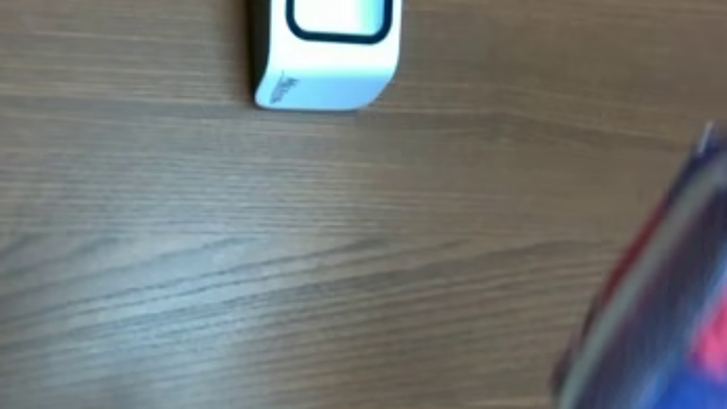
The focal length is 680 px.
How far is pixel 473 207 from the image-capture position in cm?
53.6

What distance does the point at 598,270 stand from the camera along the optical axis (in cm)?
57.2

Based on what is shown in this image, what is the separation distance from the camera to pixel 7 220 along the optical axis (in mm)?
393

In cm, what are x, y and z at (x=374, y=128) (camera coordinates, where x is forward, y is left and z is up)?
(51.5, -0.6, 5.6)

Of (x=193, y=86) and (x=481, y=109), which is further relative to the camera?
(x=481, y=109)

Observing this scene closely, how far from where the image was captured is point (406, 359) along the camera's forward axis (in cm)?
48.5

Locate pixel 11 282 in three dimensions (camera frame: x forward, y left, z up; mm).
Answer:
(386, 214, -47)

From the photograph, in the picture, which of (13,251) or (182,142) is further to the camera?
(182,142)

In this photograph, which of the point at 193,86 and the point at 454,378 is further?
the point at 454,378

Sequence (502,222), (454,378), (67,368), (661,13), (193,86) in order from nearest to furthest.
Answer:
(67,368)
(193,86)
(454,378)
(502,222)
(661,13)

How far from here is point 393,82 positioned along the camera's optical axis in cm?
53.1

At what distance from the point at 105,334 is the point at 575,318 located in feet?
1.176

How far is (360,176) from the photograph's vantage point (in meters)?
0.501

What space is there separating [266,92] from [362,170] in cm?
9.3

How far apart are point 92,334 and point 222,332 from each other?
83mm

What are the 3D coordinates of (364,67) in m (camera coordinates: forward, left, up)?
(0.450, 0.001, 0.087)

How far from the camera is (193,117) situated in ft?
1.502

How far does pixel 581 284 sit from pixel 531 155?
0.363ft

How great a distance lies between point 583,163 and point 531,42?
109 millimetres

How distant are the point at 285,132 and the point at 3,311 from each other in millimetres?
223

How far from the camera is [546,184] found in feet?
1.869

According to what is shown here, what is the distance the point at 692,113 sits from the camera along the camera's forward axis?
2.148ft

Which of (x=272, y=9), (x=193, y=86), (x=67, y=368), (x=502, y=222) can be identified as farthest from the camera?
(x=502, y=222)
